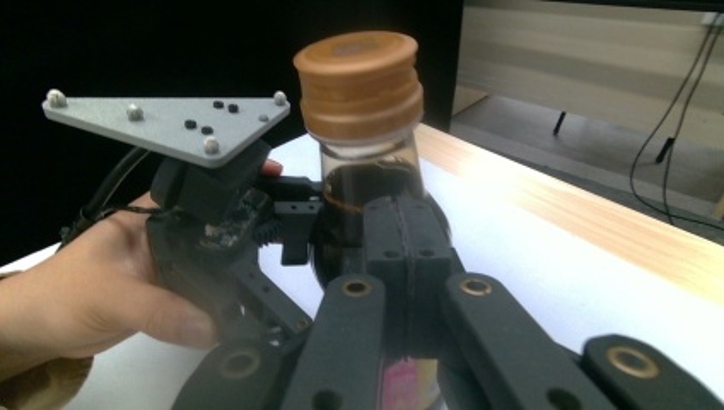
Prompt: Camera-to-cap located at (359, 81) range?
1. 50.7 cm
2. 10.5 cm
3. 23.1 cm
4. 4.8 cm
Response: 2

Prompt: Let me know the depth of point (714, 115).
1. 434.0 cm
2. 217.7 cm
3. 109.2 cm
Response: 3

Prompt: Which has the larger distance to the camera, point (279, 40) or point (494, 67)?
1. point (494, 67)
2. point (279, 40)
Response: 1

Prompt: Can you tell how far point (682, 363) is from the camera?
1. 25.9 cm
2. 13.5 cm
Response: 1

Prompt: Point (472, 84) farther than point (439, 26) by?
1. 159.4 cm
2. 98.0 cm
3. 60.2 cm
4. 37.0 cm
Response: 4

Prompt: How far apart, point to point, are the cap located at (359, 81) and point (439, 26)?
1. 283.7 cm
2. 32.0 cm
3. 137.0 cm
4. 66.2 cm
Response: 3

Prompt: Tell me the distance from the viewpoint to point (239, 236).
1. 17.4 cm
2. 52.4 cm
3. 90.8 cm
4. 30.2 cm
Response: 1

